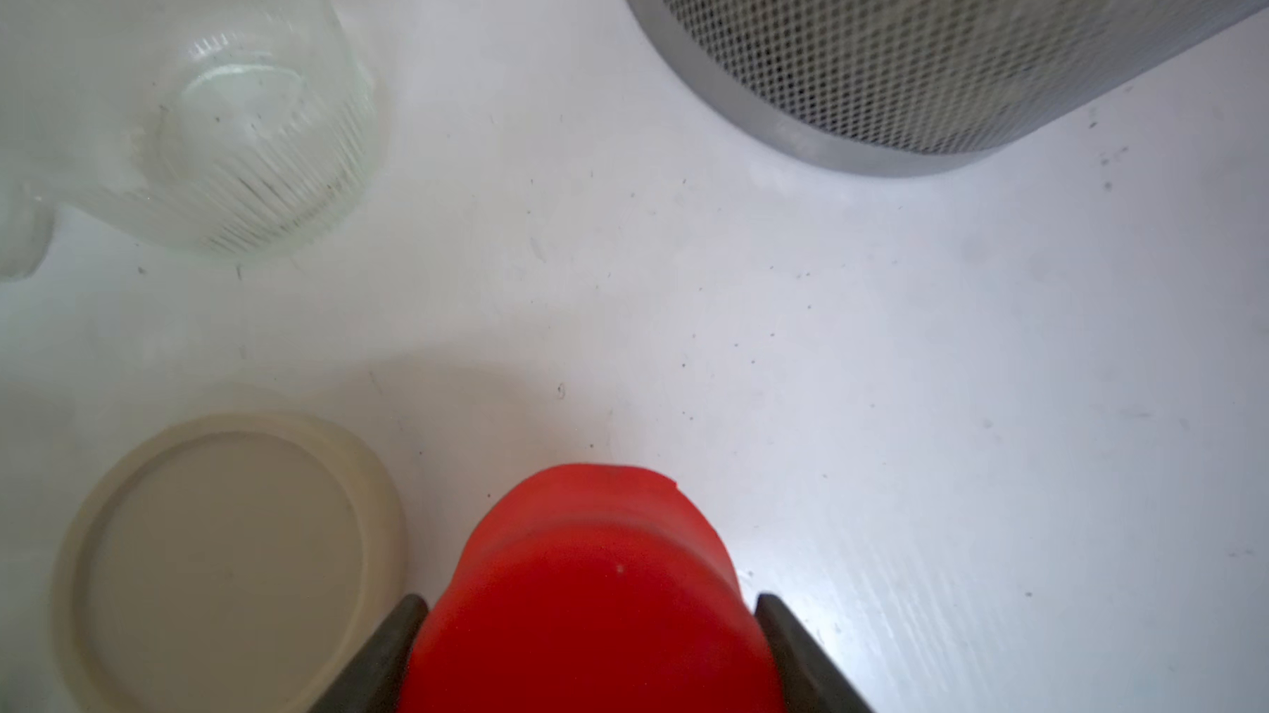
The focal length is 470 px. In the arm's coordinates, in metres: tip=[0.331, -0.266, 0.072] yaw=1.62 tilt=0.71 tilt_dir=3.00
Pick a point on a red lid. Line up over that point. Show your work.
Red lid: pixel (590, 659)
Going straight down, the gripper lands at: (593, 620)
Error right in the picture ~ -0.005 m
Error up in the picture ~ 0.003 m
Picture right, in the arm's axes = (cos(yaw), sin(yaw)) = (cos(1.62), sin(1.62)) = (-0.049, 0.999)
Picture up, in the arm's axes = (-sin(yaw), cos(yaw)) = (-0.999, -0.049)
Move = error right * picture right + error up * picture up = -0.005 * (-0.049, 0.999) + 0.003 * (-0.999, -0.049) = (-0.003, -0.005) m
Target = tip + move = (0.331, -0.266) + (-0.003, -0.005) = (0.328, -0.271) m
Length of the move = sqrt((-0.003)**2 + (-0.005)**2) = 0.006 m
Lined up before the move (within 0.02 m)? 0.006 < 0.02, so yes
